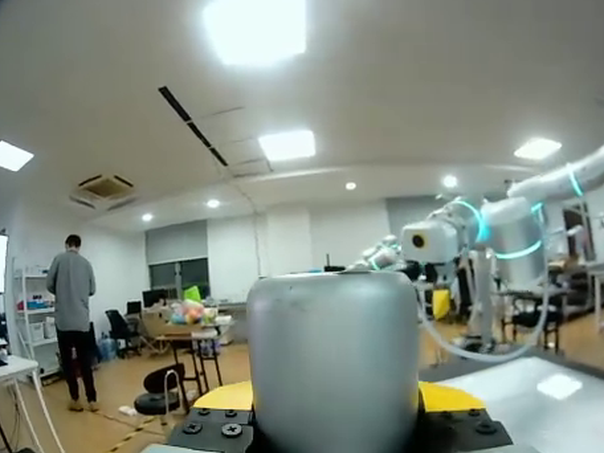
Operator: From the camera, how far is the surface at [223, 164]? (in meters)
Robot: approx. 3.55 m
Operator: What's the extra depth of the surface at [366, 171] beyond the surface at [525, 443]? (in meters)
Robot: approx. 3.86 m
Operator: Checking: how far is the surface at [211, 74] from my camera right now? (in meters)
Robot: approx. 1.92 m
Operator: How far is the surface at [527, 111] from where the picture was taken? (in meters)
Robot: approx. 2.28 m
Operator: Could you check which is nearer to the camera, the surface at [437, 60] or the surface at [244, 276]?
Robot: the surface at [437, 60]
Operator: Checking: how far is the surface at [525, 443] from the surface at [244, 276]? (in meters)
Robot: approx. 5.28 m
